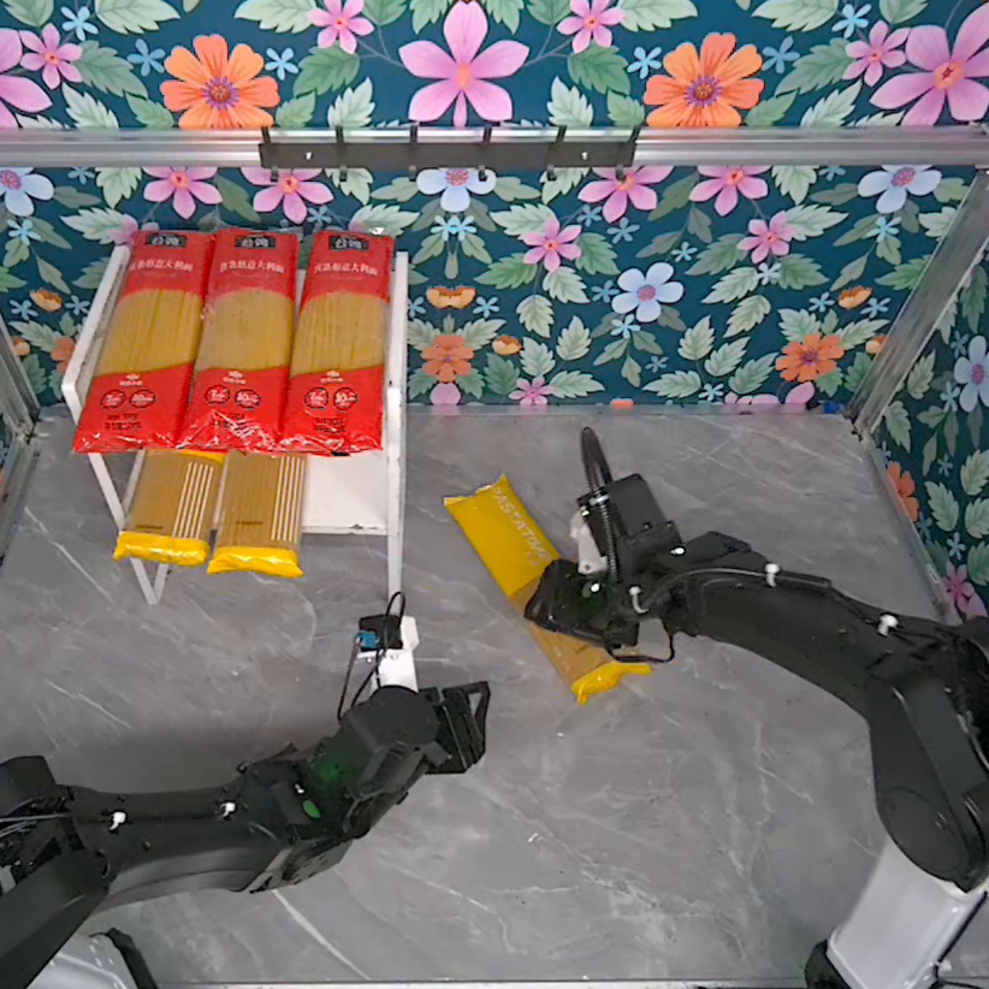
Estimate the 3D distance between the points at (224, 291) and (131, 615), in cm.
41.6
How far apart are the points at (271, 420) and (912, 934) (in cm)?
58.9
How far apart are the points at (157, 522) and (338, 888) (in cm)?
39.7
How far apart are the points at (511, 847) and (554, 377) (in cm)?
63.5
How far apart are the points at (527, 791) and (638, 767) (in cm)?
12.0
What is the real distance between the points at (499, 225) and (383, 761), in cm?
66.4
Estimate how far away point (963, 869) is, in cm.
48.5
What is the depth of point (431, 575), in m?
1.068
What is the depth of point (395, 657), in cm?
77.7
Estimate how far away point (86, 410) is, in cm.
75.5
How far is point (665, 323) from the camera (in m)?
1.159
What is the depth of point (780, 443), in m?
1.201
